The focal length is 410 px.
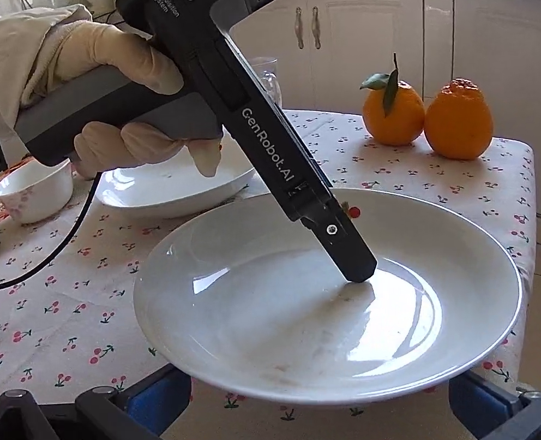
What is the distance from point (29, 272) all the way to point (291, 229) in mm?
273

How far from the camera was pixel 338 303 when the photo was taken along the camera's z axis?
16.6 centimetres

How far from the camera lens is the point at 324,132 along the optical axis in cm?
53.7

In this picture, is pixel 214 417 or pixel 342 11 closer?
pixel 214 417

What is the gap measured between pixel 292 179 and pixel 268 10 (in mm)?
1300

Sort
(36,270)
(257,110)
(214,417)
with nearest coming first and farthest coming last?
(257,110), (214,417), (36,270)

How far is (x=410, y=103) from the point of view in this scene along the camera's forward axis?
17.36 inches

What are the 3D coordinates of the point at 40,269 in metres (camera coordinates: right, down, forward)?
(-0.219, 0.040, 0.339)

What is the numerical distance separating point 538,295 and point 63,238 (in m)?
1.118

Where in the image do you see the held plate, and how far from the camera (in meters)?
(280, 323), 0.161 meters

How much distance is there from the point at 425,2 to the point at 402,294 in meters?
1.119

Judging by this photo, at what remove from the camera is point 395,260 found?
187mm

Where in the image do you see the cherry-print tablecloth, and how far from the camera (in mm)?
[35,323], 274 mm

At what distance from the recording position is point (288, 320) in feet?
0.532

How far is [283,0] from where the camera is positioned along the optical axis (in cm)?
121.4

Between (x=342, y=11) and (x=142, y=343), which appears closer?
(x=142, y=343)

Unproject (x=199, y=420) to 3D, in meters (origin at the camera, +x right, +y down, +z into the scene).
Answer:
(-0.039, 0.102, 0.190)

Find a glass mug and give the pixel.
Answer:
[266, 72]

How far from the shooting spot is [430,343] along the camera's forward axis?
0.136 meters

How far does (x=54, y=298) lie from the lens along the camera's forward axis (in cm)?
29.9
